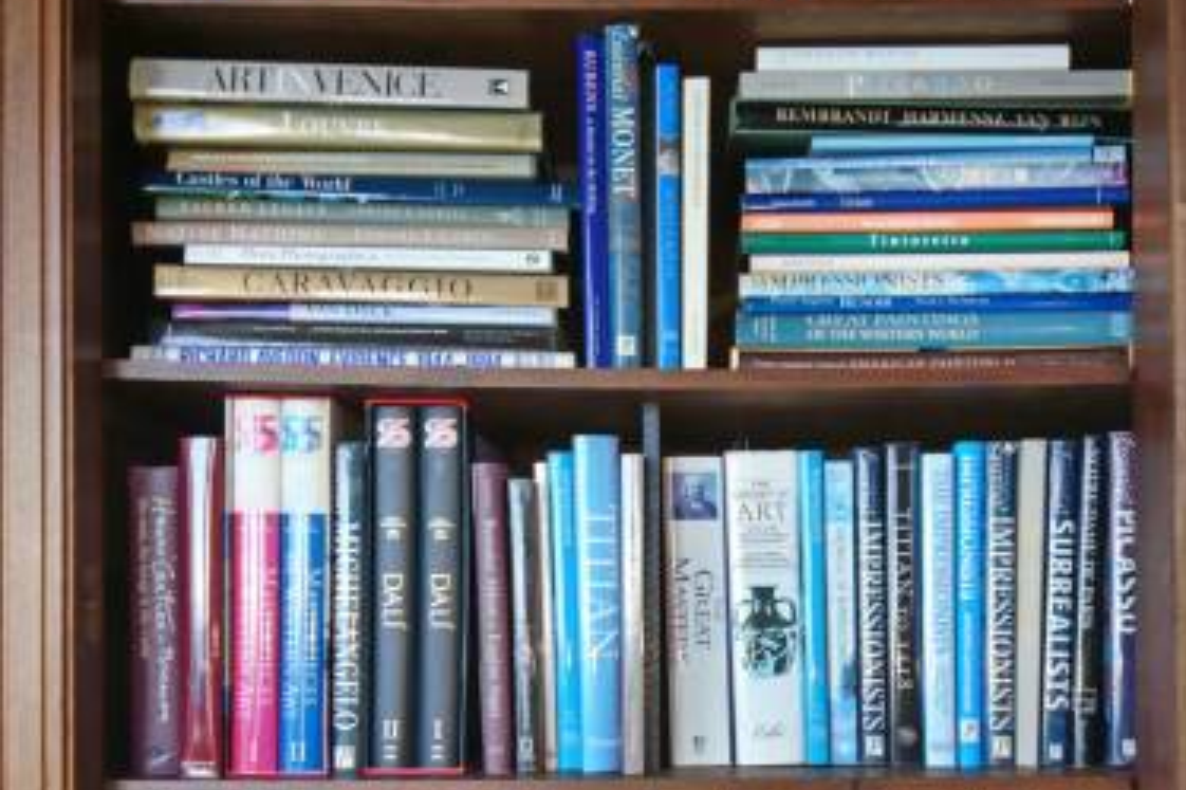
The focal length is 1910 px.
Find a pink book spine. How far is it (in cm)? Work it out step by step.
Location: (255, 585)
Edges: (255, 401), (255, 775)
Apparent size = 775 - 401 = 374 px
Real size: about 31.3 cm
Distance = focal length * real size / apparent size = 1910 * 31.3 / 374 = 159.8 cm
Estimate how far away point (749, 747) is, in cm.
162.5
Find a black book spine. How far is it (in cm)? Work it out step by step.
Location: (391, 585)
Edges: (391, 401), (391, 769)
Apparent size = 769 - 401 = 368 px
Real size: about 30.7 cm
Distance = focal length * real size / apparent size = 1910 * 30.7 / 368 = 159.3 cm
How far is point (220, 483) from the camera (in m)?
1.60
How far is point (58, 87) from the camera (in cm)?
152.4
